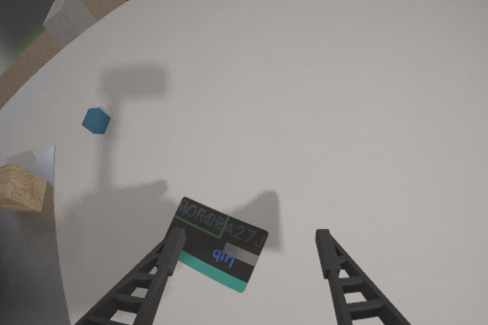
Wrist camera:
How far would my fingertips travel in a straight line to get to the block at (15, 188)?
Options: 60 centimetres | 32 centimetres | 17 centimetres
32 centimetres
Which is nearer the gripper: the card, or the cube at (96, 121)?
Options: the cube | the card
the card
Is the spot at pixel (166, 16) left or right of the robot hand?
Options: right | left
left
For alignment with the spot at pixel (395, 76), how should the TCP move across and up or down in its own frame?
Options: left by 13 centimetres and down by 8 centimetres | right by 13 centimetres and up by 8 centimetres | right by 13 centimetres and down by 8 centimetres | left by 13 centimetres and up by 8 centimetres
right by 13 centimetres and up by 8 centimetres
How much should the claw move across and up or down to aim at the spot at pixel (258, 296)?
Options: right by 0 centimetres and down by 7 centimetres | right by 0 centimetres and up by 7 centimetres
right by 0 centimetres and down by 7 centimetres
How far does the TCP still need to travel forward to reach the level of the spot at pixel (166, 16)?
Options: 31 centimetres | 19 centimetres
31 centimetres
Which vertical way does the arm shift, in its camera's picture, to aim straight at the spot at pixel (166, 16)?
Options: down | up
up
